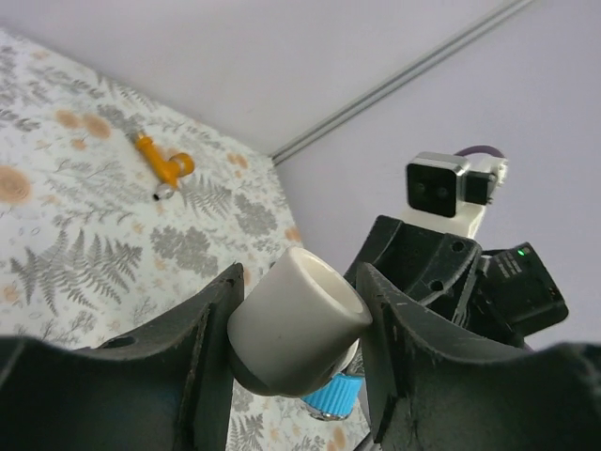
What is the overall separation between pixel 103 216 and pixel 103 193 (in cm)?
3.6

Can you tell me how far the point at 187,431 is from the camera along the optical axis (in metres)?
0.07

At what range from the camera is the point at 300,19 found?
24.97 inches

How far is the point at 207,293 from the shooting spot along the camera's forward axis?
0.11 meters

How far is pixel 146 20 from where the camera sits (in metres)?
0.54

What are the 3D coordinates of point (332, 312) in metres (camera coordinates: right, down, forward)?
(0.007, 0.023, 0.099)

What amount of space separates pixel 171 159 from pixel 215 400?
0.56 metres

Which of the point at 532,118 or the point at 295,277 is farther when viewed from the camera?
the point at 532,118

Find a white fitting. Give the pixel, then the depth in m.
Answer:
(315, 287), 0.101 m

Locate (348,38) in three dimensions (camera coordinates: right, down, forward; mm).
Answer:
(84, -370, 719)

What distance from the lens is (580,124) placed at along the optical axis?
2.378 feet

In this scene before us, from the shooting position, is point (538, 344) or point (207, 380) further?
point (538, 344)

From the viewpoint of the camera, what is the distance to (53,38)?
1.673 feet

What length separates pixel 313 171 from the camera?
986 mm

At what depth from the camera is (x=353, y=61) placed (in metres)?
0.79

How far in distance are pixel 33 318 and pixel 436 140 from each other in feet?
2.65

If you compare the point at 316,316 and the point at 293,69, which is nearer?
the point at 316,316

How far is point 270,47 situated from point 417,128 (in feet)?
1.31
